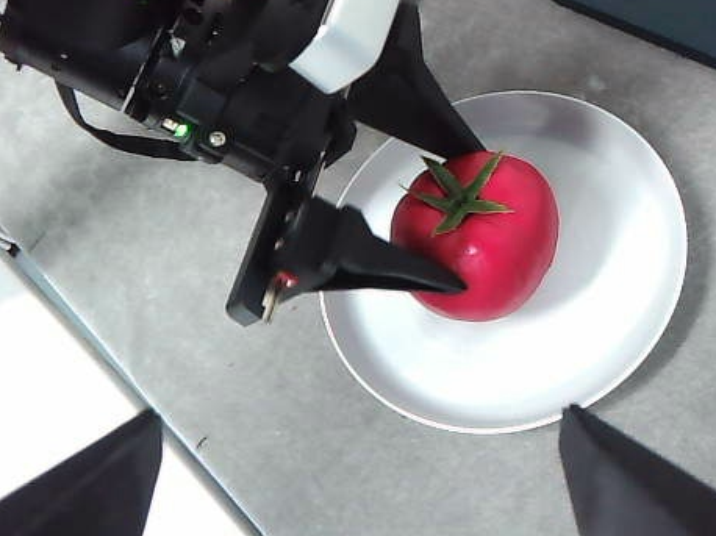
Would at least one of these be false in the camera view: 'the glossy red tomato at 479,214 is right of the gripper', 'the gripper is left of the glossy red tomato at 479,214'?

no

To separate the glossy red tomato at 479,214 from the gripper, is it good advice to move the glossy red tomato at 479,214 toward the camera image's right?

yes

